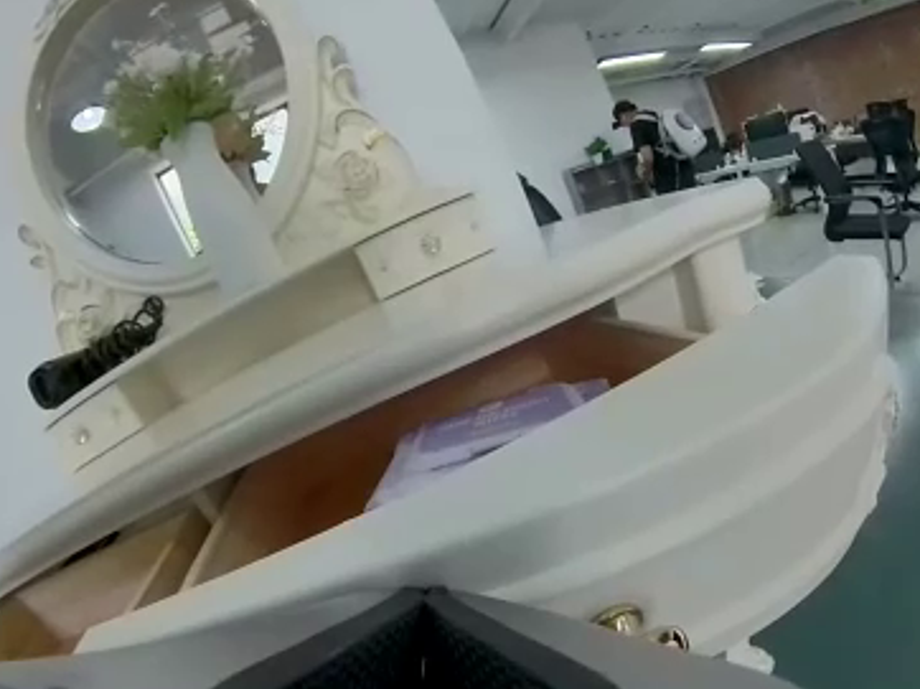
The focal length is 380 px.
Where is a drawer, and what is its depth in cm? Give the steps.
Location: (438, 240)
Edges: (368, 272), (481, 220)
Apparent size = √((481 − 368)² + (272 − 220)²) = 124 px
Physical size ≈ 15.9 cm
Depth = focal length × physical size ÷ apparent size = 380 × 15.9 ÷ 124 = 48.7 cm
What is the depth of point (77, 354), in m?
0.464
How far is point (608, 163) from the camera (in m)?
3.321
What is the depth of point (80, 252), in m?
0.475
